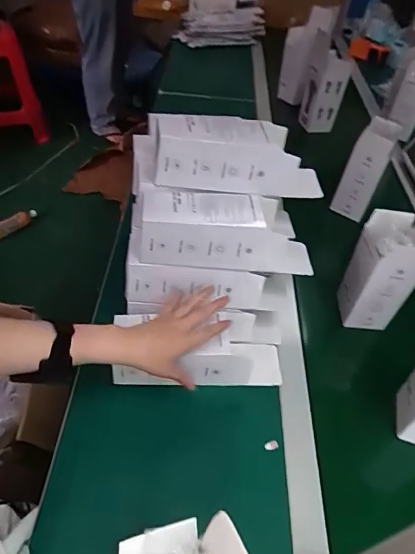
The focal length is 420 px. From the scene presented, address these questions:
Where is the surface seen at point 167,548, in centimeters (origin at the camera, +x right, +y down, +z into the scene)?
(-3.1, 20.6, 31.6)

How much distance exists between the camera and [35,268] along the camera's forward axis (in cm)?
197.2

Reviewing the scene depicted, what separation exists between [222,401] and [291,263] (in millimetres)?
221

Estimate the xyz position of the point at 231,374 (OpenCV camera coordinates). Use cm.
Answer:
(3.4, 13.9, 59.2)

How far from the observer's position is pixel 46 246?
6.452ft

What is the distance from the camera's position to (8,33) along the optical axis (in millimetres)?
1950

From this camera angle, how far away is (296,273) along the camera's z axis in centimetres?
59.0

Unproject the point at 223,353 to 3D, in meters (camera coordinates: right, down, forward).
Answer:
(0.022, 0.104, 0.567)

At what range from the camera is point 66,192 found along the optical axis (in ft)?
6.72

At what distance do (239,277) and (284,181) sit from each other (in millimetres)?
149

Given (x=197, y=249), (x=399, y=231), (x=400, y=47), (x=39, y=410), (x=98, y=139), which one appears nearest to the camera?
(x=197, y=249)

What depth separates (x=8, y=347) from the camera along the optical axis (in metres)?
0.43

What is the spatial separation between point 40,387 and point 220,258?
1.689ft

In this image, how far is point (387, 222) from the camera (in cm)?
62.8

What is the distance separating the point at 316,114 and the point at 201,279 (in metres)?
0.78

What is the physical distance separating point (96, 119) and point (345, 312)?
2.15 m

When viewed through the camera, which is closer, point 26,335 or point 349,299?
point 26,335

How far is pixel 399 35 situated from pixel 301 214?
1.09 metres

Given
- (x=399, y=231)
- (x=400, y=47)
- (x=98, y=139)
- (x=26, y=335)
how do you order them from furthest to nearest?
(x=98, y=139) > (x=400, y=47) > (x=399, y=231) > (x=26, y=335)

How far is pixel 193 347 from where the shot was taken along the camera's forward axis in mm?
533

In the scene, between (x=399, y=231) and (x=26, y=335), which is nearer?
(x=26, y=335)

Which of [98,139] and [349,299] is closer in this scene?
[349,299]

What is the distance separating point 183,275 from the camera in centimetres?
58.0
